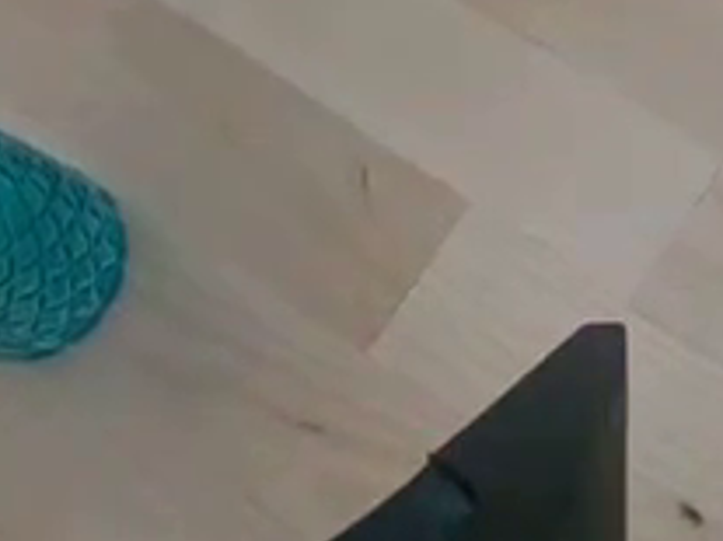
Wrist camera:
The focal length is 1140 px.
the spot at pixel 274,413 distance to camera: 30.9 cm
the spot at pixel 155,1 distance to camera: 34.7 cm
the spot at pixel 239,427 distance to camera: 31.1 cm
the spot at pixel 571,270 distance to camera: 29.3 cm
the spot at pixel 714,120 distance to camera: 28.9 cm
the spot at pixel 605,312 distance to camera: 28.8 cm
